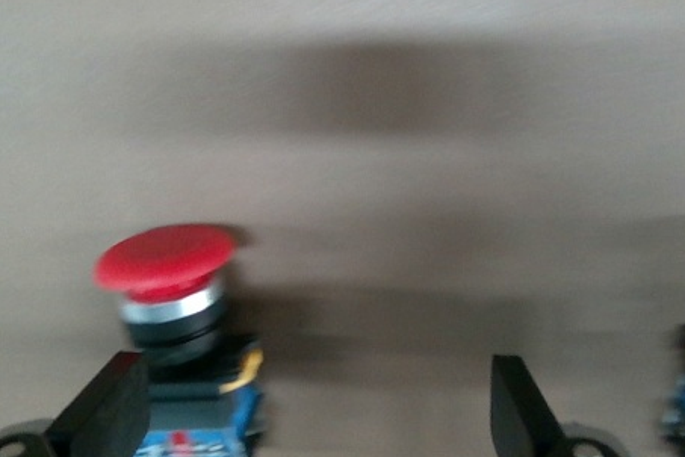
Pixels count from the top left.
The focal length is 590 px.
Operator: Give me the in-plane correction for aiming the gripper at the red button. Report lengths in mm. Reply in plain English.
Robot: Depth aside, aligning with the red button needs a move of 44 mm to the left and 28 mm up.
